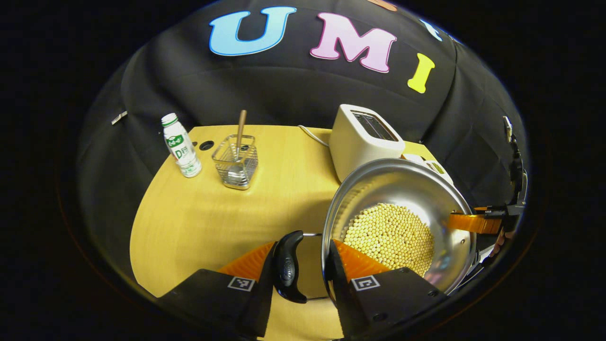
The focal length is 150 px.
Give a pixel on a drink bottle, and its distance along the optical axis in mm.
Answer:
[182,147], 269 mm

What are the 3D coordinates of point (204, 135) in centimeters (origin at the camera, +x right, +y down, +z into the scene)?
(-39.4, -16.7, 48.0)

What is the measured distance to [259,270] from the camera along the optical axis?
0.081 metres

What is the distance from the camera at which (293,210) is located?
0.324m

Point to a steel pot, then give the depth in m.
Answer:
(393, 184), 0.218 m

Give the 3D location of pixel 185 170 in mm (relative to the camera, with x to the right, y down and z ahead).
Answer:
(-315, -11, 307)

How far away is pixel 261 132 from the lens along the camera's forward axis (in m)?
0.530

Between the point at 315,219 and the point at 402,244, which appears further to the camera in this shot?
the point at 315,219

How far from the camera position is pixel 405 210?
223 millimetres

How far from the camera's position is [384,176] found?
0.205m

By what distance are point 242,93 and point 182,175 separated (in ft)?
1.403

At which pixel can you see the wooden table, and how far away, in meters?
(212, 222), 0.264 meters

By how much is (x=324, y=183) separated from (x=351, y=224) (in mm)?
207

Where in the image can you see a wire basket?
(235, 161)

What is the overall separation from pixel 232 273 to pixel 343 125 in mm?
399

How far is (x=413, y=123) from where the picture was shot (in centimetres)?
69.1

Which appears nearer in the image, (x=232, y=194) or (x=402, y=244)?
(x=402, y=244)

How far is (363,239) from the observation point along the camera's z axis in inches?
7.02

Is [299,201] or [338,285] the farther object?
[299,201]

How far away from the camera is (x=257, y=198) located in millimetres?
333

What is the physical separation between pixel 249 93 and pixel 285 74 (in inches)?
6.61
